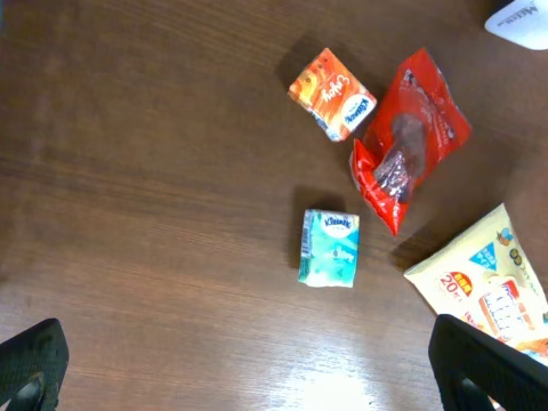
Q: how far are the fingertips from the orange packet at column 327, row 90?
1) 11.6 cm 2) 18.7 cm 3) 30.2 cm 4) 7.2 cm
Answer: 3
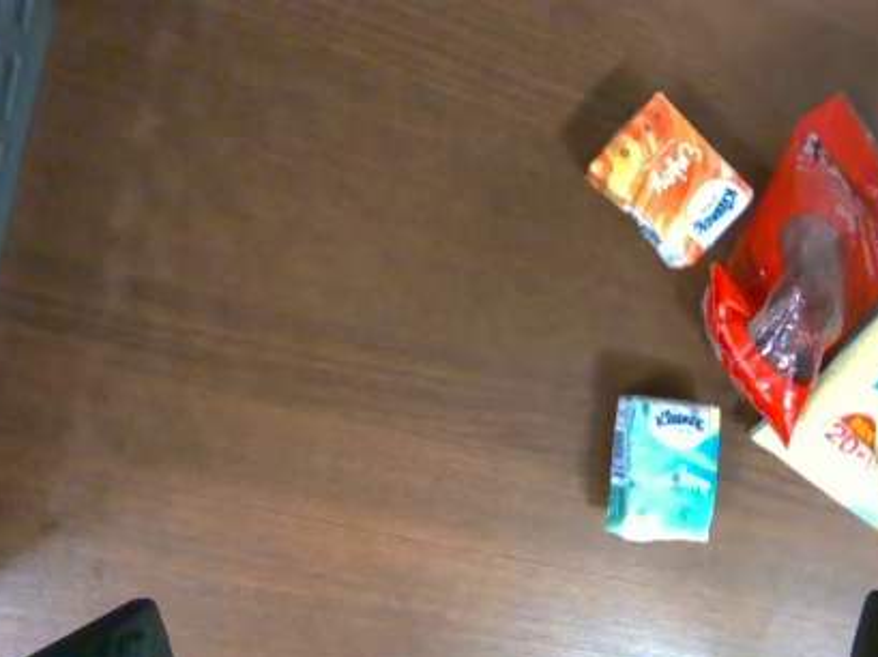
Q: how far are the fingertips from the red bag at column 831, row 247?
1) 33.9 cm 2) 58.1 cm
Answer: 1
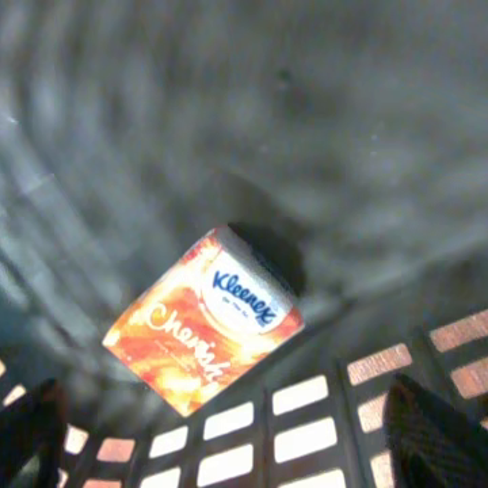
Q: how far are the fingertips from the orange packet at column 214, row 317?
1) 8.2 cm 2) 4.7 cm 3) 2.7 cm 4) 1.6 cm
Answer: 1
